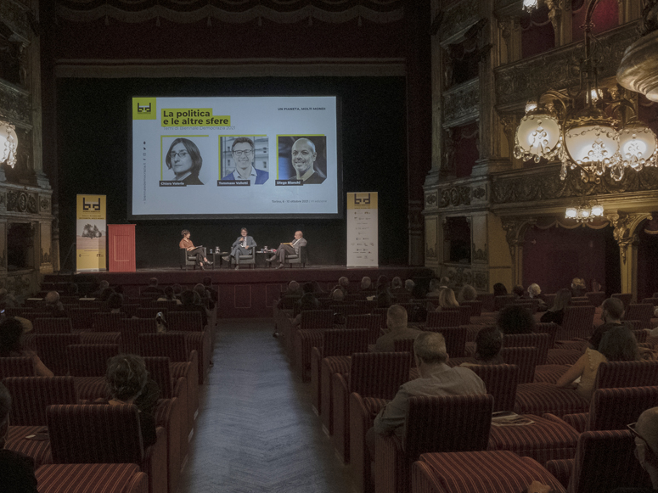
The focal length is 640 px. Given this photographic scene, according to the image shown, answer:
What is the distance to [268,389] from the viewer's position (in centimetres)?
652

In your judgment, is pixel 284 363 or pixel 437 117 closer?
pixel 284 363

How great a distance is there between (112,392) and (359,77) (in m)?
14.7

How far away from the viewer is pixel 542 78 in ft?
40.4

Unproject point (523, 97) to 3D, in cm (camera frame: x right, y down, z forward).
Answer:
(375, -290, 1279)

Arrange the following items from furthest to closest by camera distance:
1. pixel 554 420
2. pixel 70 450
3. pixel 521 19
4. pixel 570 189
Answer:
1. pixel 521 19
2. pixel 570 189
3. pixel 554 420
4. pixel 70 450

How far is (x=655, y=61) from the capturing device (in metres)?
1.70

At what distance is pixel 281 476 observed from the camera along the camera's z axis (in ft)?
13.1

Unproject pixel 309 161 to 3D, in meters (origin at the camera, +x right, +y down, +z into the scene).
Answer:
(-0.50, -2.09, 15.87)

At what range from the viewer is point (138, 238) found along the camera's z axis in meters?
16.3

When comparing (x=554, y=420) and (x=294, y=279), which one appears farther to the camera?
(x=294, y=279)

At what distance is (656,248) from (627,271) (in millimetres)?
1165

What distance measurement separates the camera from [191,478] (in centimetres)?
396

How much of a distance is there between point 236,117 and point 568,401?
13.0m

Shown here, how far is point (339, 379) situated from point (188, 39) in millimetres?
12452

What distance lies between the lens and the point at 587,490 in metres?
2.18

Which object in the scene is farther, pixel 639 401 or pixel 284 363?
pixel 284 363

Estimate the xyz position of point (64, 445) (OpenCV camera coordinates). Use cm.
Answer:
(-109, 82, 258)

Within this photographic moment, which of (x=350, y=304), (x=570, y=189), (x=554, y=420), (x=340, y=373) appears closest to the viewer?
(x=554, y=420)

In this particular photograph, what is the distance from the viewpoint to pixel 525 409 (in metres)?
3.83

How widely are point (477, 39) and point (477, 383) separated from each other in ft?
40.4

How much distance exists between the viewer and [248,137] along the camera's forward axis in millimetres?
15583

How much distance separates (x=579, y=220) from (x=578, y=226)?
1437 millimetres
